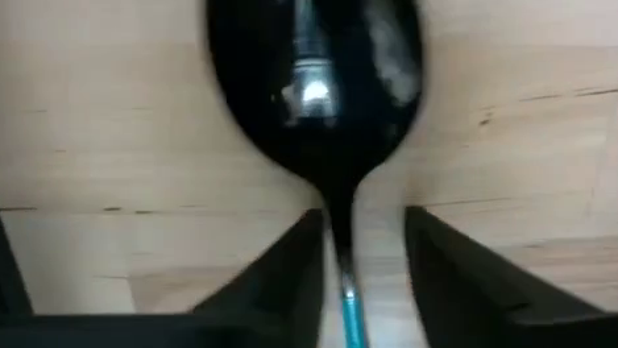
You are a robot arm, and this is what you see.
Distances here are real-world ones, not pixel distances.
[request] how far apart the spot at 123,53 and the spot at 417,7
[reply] roughly 6.9 centimetres
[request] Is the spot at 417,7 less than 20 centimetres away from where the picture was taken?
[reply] yes
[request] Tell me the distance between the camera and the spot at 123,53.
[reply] roughly 10.2 centimetres
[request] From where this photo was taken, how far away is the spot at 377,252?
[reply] roughly 11.8 centimetres
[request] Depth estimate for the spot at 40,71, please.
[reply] roughly 10.7 centimetres
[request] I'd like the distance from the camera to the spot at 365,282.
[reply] roughly 12.2 centimetres
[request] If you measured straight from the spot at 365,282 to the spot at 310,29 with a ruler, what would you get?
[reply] roughly 7.4 centimetres
